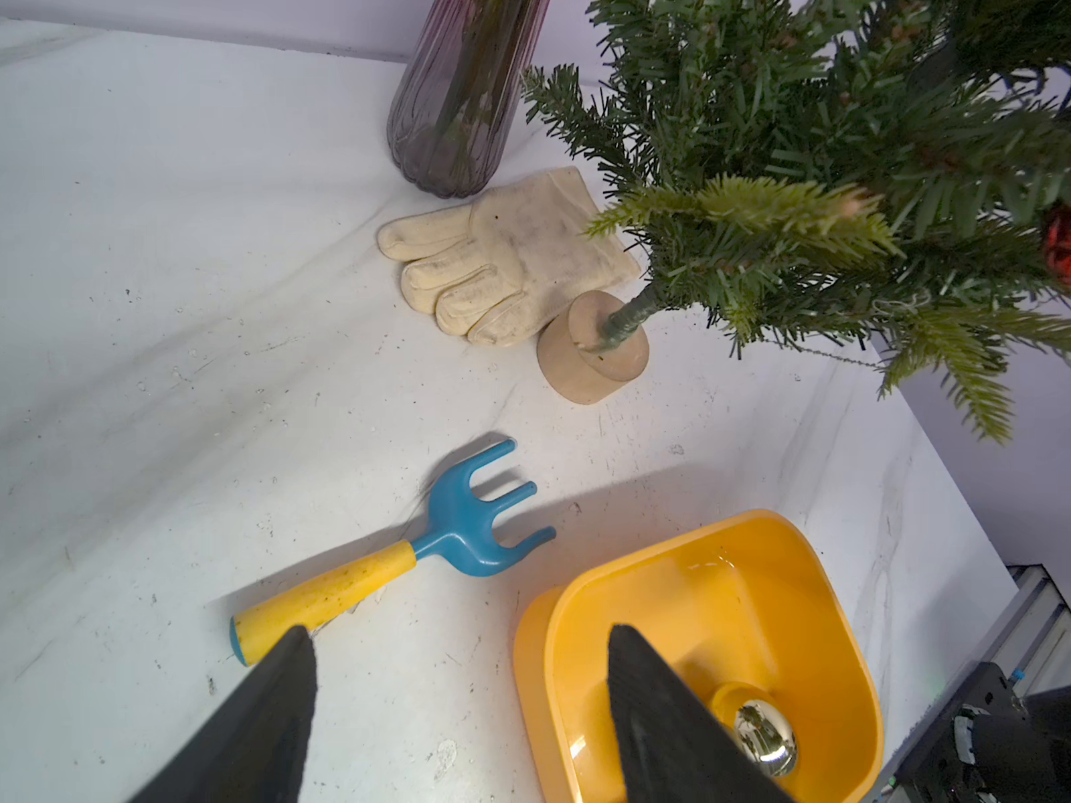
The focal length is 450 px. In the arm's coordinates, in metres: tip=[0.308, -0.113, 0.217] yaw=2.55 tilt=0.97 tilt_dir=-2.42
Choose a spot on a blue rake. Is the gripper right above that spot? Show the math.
Blue rake: at (461, 527)
Where the gripper would land: (352, 637)
Gap right in the picture ≈ 0.059 m
Gap up in the picture ≈ 0.059 m
Picture right, in the arm's axes = (cos(yaw), sin(yaw)) = (cos(2.55), sin(2.55)) = (-0.830, 0.558)
Picture up, in the arm's axes = (-sin(yaw), cos(yaw)) = (-0.558, -0.830)
Move = gap right · picture right + gap up · picture up = 0.059 · (-0.830, 0.558) + 0.059 · (-0.558, -0.830) = (-0.082, -0.016) m
Target = tip + move = (0.308, -0.113) + (-0.082, -0.016) = (0.226, -0.129) m
Length of the move = √((-0.082)² + (-0.016)²) = 0.084 m
Lined up (within 0.02 m)? 0.084 ≥ 0.02, so no
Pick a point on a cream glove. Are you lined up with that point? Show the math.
Cream glove: at (505, 256)
Where the gripper would land: (352, 637)
Gap right in the picture ≈ 0.097 m
Gap up in the picture ≈ 0.280 m
Picture right, in the arm's axes = (cos(yaw), sin(yaw)) = (cos(2.55), sin(2.55)) = (-0.830, 0.558)
Picture up, in the arm's axes = (-sin(yaw), cos(yaw)) = (-0.558, -0.830)
Move = gap right · picture right + gap up · picture up = 0.097 · (-0.830, 0.558) + 0.280 · (-0.558, -0.830) = (-0.237, -0.178) m
Target = tip + move = (0.308, -0.113) + (-0.237, -0.178) = (0.071, -0.291) m
Length of the move = √((-0.237)² + (-0.178)²) = 0.296 m
Lined up (within 0.02 m)? 0.296 ≥ 0.02, so no
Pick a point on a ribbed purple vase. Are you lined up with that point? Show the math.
Ribbed purple vase: at (461, 105)
Where the gripper would land: (352, 637)
Gap right in the picture ≈ 0.033 m
Gap up in the picture ≈ 0.340 m
Picture right, in the arm's axes = (cos(yaw), sin(yaw)) = (cos(2.55), sin(2.55)) = (-0.830, 0.558)
Picture up, in the arm's axes = (-sin(yaw), cos(yaw)) = (-0.558, -0.830)
Move = gap right · picture right + gap up · picture up = 0.033 · (-0.830, 0.558) + 0.340 · (-0.558, -0.830) = (-0.217, -0.264) m
Target = tip + move = (0.308, -0.113) + (-0.217, -0.264) = (0.091, -0.377) m
Length of the move = √((-0.217)² + (-0.264)²) = 0.342 m
Lined up (within 0.02 m)? 0.342 ≥ 0.02, so no
